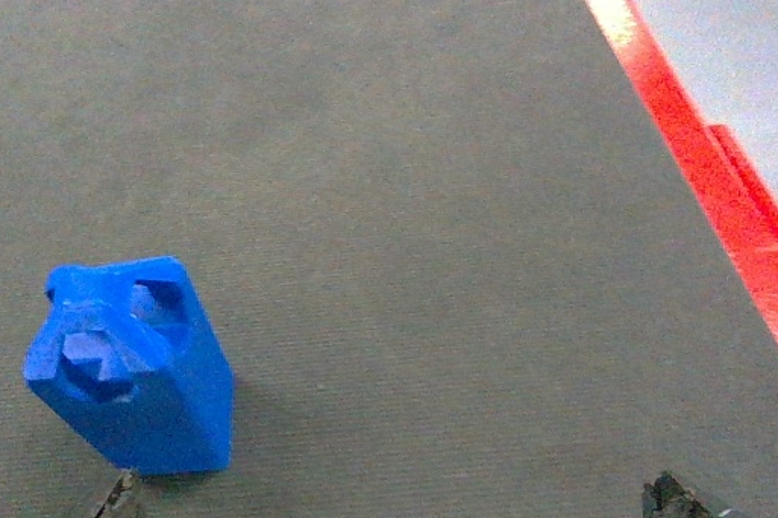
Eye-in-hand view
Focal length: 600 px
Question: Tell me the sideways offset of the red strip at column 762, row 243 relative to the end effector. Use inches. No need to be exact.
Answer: 8 inches right

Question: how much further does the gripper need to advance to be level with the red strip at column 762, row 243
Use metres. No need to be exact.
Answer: roughly 0.21 metres

